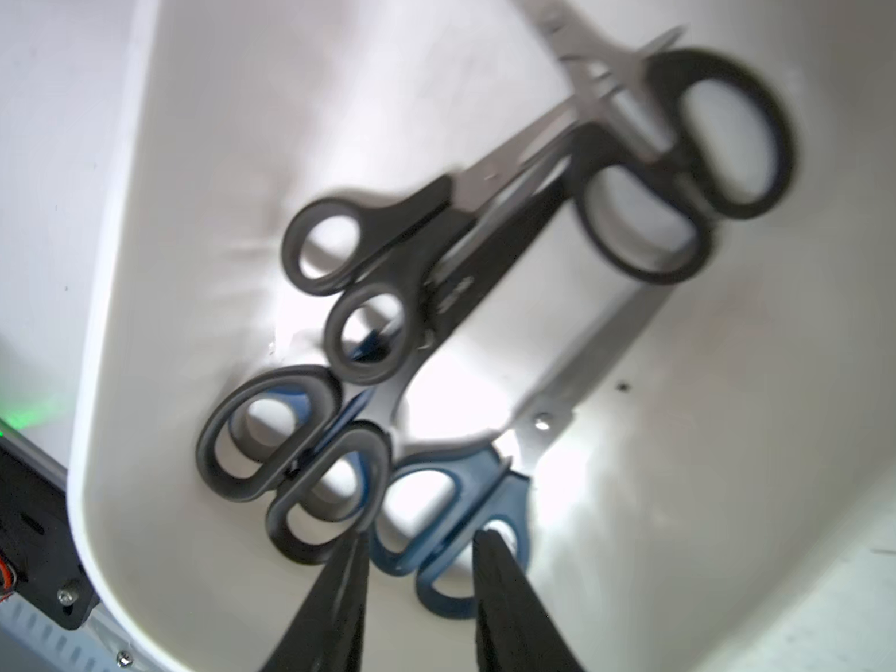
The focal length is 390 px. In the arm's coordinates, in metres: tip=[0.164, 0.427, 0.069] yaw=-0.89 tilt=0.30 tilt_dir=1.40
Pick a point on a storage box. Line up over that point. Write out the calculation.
Storage box: pixel (132, 286)
Going straight down, the gripper lands at: (445, 435)
Gap right in the image ≈ -0.074 m
Gap up in the image ≈ 0.058 m
Image right, in the arm's axes = (cos(yaw), sin(yaw)) = (cos(-0.89), sin(-0.89)) = (0.629, -0.777)
Image up, in the arm's axes = (-sin(yaw), cos(yaw)) = (0.777, 0.629)
Move = gap right · image right + gap up · image up = -0.074 · (0.629, -0.777) + 0.058 · (0.777, 0.629) = (-0.001, 0.094) m
New position = tip + move = (0.164, 0.427) + (-0.001, 0.094) = (0.163, 0.521) m
Length of the move = √((-0.001)² + 0.094²) = 0.094 m
Lined up already (within 0.02 m)? 0.094 ≥ 0.02, so no
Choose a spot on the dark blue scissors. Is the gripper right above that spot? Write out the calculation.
Dark blue scissors: pixel (466, 511)
Going straight down, the gripper lands at: (445, 435)
Gap right in the image ≈ 0.010 m
Gap up in the image ≈ -0.026 m
Image right, in the arm's axes = (cos(yaw), sin(yaw)) = (cos(-0.89), sin(-0.89)) = (0.629, -0.777)
Image up, in the arm's axes = (-sin(yaw), cos(yaw)) = (0.777, 0.629)
Move = gap right · image right + gap up · image up = 0.010 · (0.629, -0.777) + (-0.026) · (0.777, 0.629) = (-0.014, -0.024) m
New position = tip + move = (0.164, 0.427) + (-0.014, -0.024) = (0.150, 0.403) m
Length of the move = √((-0.014)² + (-0.024)²) = 0.028 m
Lined up (within 0.02 m)? 0.028 ≥ 0.02, so no
